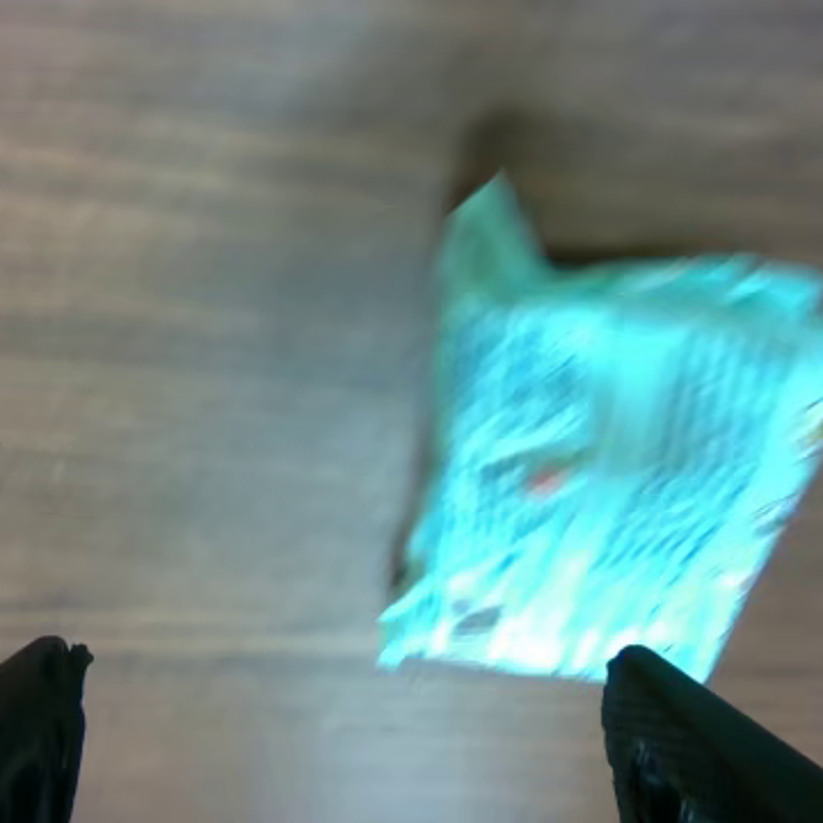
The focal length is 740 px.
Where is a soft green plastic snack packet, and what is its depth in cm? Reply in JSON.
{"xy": [650, 378], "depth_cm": 12.7}
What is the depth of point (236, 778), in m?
0.257
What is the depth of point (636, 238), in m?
0.142
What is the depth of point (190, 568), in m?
0.204
